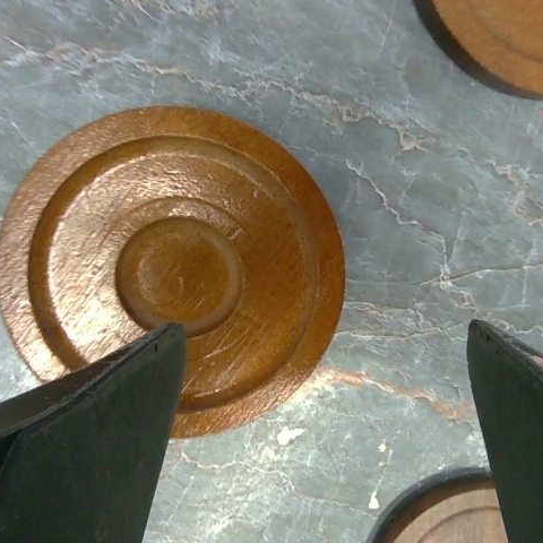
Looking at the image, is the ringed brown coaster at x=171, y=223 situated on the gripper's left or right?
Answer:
left
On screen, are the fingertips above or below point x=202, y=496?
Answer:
above
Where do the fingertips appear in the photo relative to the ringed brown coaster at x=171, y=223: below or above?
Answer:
below
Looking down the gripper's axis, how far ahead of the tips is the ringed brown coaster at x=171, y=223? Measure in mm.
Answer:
33
